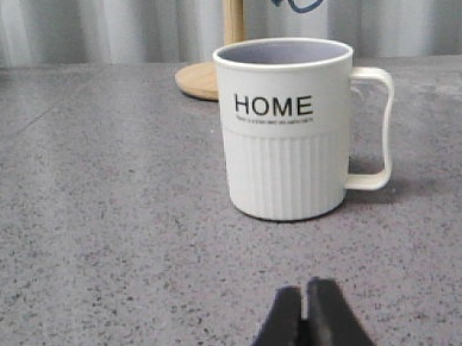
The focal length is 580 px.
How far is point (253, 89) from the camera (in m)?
0.321
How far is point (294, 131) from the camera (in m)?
0.329
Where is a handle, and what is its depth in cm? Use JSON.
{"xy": [357, 181], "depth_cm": 37.3}
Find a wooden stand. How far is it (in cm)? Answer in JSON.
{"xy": [197, 80], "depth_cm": 61.6}
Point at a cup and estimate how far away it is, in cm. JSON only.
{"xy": [283, 86], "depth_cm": 31.7}
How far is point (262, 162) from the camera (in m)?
0.339
